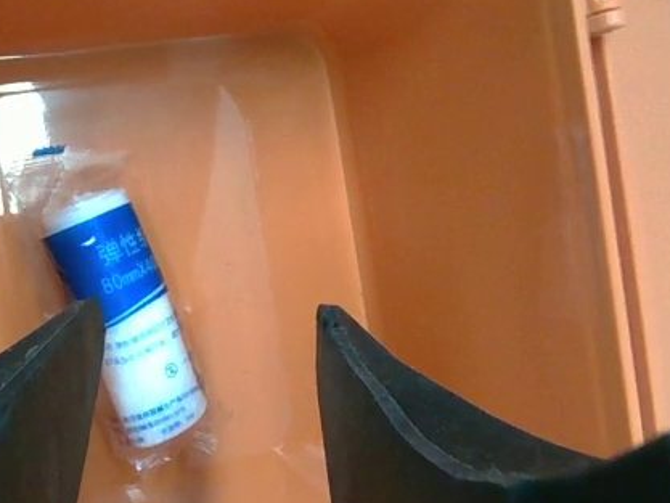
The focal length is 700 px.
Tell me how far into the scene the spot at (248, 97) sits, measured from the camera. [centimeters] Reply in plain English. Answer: The spot at (248, 97) has a depth from the camera of 26.4 centimeters.
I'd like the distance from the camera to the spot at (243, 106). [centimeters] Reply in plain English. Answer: The z-distance from the camera to the spot at (243, 106) is 26.4 centimeters.
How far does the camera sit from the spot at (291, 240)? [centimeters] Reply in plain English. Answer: Seen from the camera, the spot at (291, 240) lies at a depth of 27.4 centimeters.
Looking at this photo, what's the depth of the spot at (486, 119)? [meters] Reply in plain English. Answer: The camera is separated from the spot at (486, 119) by 0.207 meters.
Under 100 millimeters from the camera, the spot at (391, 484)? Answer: yes
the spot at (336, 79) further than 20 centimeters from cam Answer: yes
